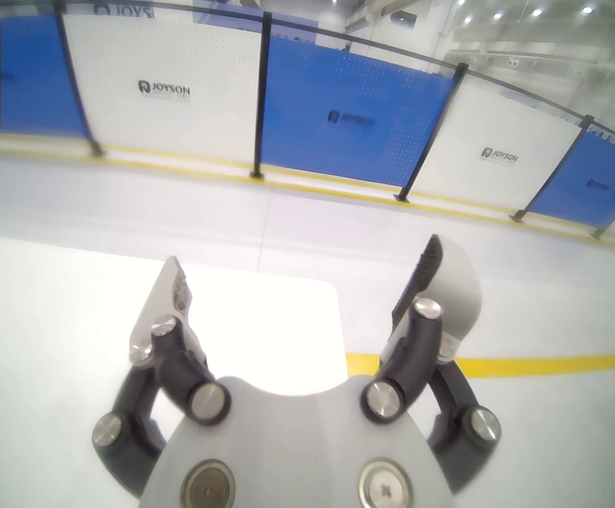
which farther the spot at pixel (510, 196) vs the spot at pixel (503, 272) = The spot at pixel (510, 196).
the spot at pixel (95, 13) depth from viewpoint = 1.41 meters.
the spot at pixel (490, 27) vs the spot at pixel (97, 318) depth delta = 1.18 meters.
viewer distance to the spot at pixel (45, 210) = 1.43 meters.
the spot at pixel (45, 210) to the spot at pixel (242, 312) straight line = 1.93 meters.
